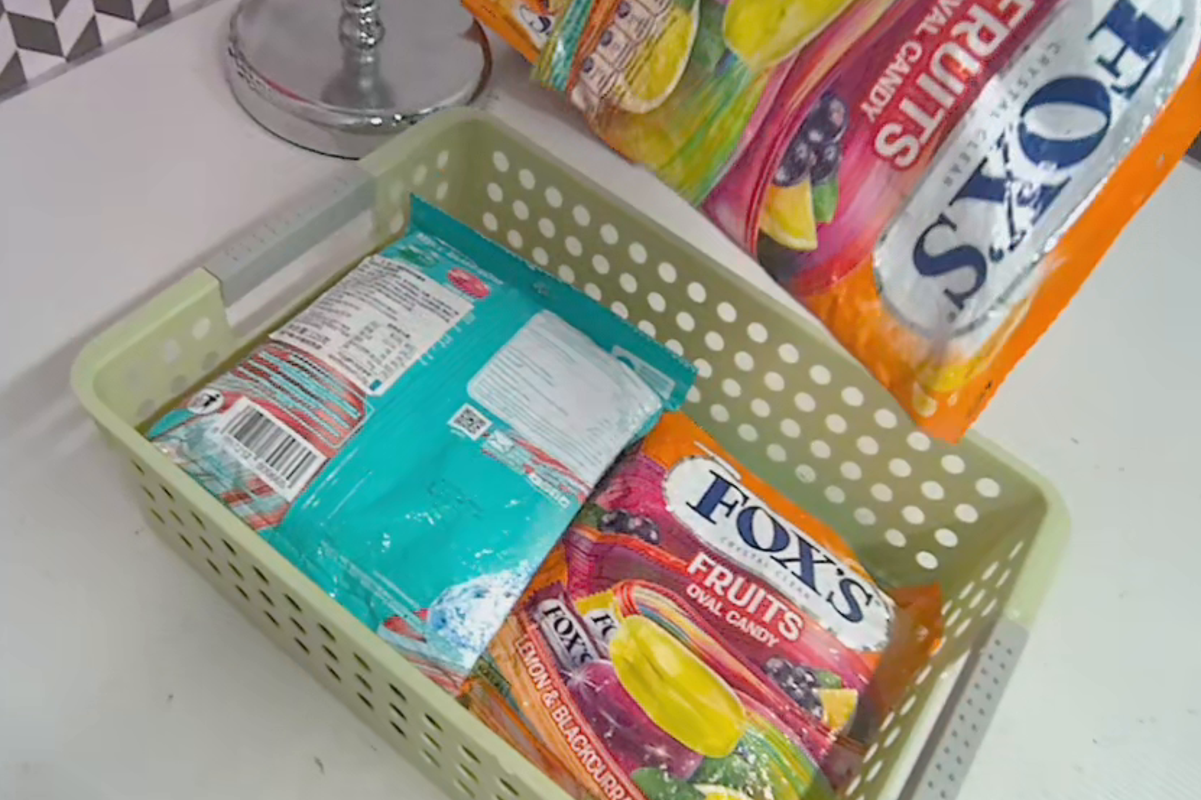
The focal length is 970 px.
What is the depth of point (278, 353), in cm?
35.7
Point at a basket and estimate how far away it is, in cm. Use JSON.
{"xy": [940, 514], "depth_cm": 38.6}
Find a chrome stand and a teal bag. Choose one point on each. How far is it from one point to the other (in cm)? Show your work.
Chrome stand: pixel (353, 51), depth ≈ 55.5 cm
Teal bag: pixel (411, 436), depth ≈ 34.8 cm
Difference in the image plane ≈ 21.2 cm
Depth difference = 55.5 − 34.8 = 20.7 cm
Total distance = √(difference in the image plane² + depth difference²) = √(21.2² + 20.7²) = 29.6 cm
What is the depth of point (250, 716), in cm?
35.0
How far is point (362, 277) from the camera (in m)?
0.385
